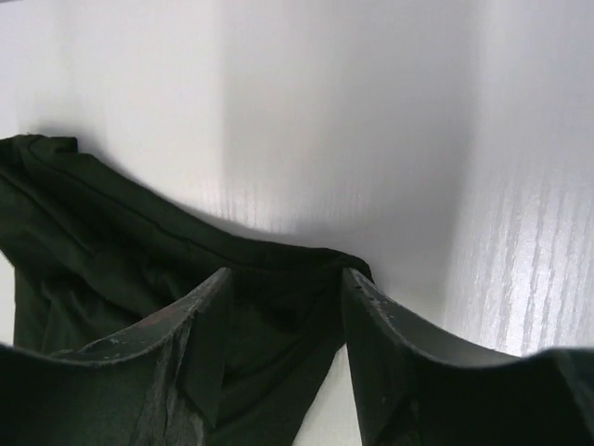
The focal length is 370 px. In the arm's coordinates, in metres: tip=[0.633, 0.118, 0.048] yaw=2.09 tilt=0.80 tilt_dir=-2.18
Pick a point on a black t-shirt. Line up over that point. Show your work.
Black t-shirt: pixel (112, 242)
Going straight down, the gripper lands at: (297, 269)
Gap right in the image ≈ -0.104 m
Gap up in the image ≈ 0.003 m
Image right, in the arm's axes = (cos(yaw), sin(yaw)) = (cos(2.09), sin(2.09)) = (-0.496, 0.868)
Image up, in the arm's axes = (-sin(yaw), cos(yaw)) = (-0.868, -0.496)
Move = gap right × image right + gap up × image up = -0.104 × (-0.496, 0.868) + 0.003 × (-0.868, -0.496) = (0.049, -0.092) m
Goal = tip + move = (0.633, 0.118) + (0.049, -0.092) = (0.682, 0.026) m
Length of the move = √(0.049² + (-0.092)²) = 0.104 m
Lined up already (within 0.02 m)? 0.104 ≥ 0.02, so no
